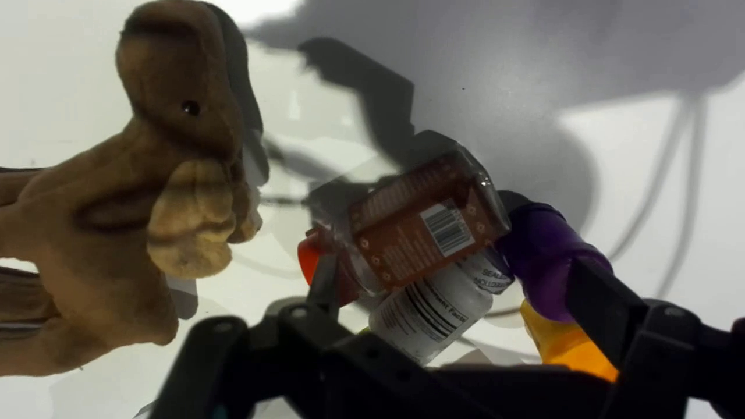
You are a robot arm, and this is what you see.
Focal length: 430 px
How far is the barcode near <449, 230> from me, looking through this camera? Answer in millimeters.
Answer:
212
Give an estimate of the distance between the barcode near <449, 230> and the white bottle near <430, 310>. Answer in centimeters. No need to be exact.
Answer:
5
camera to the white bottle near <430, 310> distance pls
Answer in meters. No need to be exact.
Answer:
0.24
